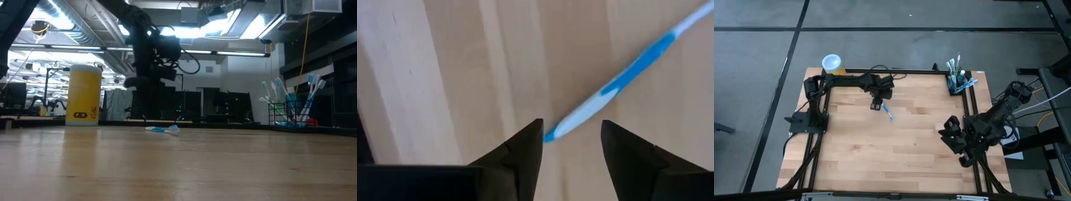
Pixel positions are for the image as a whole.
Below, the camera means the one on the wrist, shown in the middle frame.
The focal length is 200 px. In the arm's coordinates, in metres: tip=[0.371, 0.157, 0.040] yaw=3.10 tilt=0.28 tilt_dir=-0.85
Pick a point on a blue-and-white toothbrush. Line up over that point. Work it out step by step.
Blue-and-white toothbrush: pixel (624, 79)
Going straight down, the gripper lands at: (578, 110)
Gap right in the picture ≈ 0.033 m
Gap up in the picture ≈ 0.024 m
Picture right, in the arm's axes = (cos(yaw), sin(yaw)) = (cos(3.10), sin(3.10)) = (-0.999, 0.042)
Picture up, in the arm's axes = (-sin(yaw), cos(yaw)) = (-0.042, -0.999)
Move = gap right × picture right + gap up × picture up = 0.033 × (-0.999, 0.042) + 0.024 × (-0.042, -0.999) = (-0.034, -0.023) m
Target = tip + move = (0.371, 0.157) + (-0.034, -0.023) = (0.337, 0.134) m
Length of the move = √((-0.034)² + (-0.023)²) = 0.041 m
Lined up before the move (within 0.02 m)? 0.041 ≥ 0.02, so no
